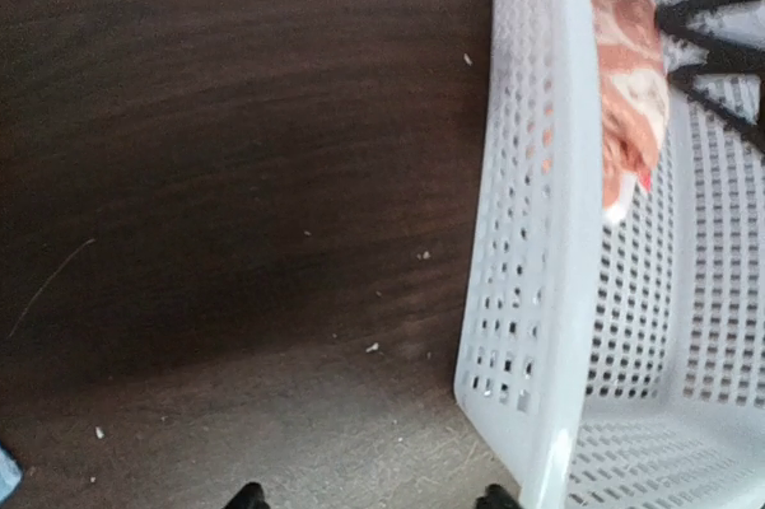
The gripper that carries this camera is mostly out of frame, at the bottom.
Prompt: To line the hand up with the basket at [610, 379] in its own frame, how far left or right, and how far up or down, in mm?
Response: The in-plane displacement from the gripper axis to the basket at [610, 379] amounts to 144 mm to the right and 59 mm down.

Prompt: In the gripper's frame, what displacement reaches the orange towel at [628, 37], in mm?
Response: You'd move 138 mm to the right, 136 mm up and 154 mm forward.

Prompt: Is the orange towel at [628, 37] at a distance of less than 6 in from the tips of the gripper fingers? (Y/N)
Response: N

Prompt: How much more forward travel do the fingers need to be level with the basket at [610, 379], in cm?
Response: 12.3 cm or so.

